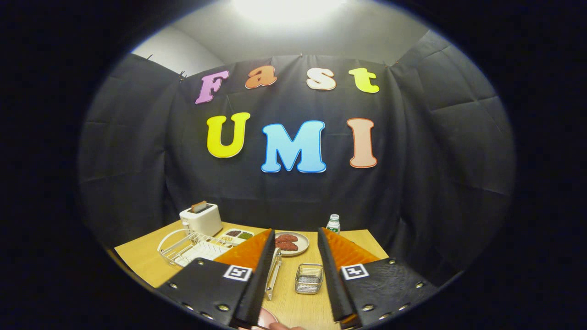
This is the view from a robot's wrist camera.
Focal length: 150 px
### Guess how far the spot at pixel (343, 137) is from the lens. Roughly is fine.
I'd say 0.73 meters.

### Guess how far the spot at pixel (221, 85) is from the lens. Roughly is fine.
I'd say 0.78 meters.

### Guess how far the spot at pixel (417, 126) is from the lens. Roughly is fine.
I'd say 0.61 meters.

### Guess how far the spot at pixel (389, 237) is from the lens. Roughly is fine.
I'd say 0.75 meters.

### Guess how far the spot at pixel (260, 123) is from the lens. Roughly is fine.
I'd say 0.78 meters.

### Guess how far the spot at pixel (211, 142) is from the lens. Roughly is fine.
I'd say 0.79 meters.

